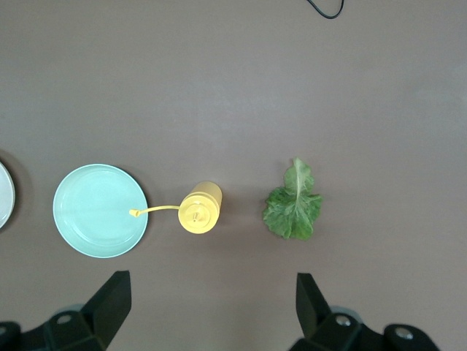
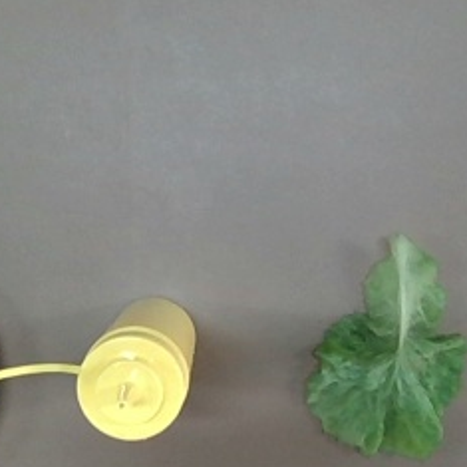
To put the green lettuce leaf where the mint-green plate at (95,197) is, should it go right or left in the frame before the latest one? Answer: left
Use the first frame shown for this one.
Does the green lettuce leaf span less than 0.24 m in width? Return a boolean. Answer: true
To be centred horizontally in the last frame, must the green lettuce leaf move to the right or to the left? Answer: left
